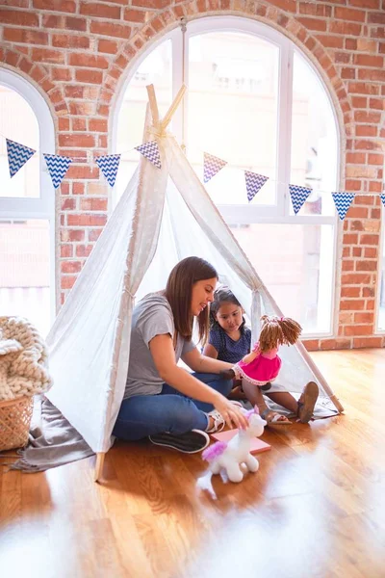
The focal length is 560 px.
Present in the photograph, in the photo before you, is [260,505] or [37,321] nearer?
[260,505]

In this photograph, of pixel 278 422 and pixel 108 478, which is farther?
pixel 278 422

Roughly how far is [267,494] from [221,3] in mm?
2976

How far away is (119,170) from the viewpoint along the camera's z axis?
3.65 metres

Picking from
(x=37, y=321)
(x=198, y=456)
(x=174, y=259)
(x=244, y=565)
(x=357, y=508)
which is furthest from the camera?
(x=37, y=321)

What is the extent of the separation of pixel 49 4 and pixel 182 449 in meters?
2.61

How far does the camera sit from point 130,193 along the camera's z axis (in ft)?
8.53

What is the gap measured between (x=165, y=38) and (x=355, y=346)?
249cm

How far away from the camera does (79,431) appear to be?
2314 mm

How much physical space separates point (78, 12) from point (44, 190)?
3.47ft

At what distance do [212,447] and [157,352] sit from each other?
0.41 meters

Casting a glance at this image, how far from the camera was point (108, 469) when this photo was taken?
7.00ft

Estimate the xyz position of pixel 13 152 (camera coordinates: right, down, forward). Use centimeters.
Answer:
(-88, -67, 276)

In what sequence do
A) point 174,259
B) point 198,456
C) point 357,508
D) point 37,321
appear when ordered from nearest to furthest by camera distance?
point 357,508 < point 198,456 < point 174,259 < point 37,321

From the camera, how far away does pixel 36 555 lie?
1566 mm

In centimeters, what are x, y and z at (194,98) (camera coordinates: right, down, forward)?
(2, -124, 366)

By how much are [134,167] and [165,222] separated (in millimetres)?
965

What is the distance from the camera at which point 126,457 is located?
225cm

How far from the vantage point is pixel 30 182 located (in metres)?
3.42

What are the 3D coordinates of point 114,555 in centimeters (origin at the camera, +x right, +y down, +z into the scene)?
(-22, 75, 157)

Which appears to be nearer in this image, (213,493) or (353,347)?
(213,493)

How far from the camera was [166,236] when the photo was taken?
294 centimetres

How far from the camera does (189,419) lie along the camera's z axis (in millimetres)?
2289
